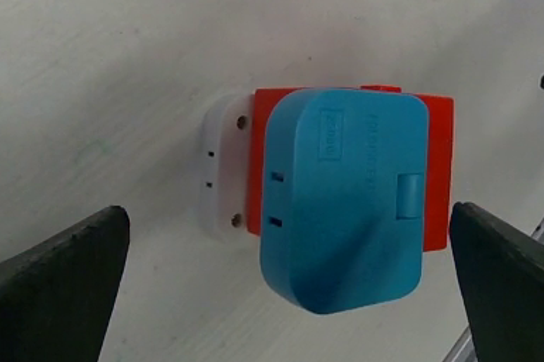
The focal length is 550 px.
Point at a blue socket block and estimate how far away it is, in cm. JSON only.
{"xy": [344, 150], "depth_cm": 15.7}
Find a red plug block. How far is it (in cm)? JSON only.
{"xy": [441, 109], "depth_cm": 20.3}
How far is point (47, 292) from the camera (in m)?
0.102
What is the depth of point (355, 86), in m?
0.278
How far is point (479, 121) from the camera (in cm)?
33.6
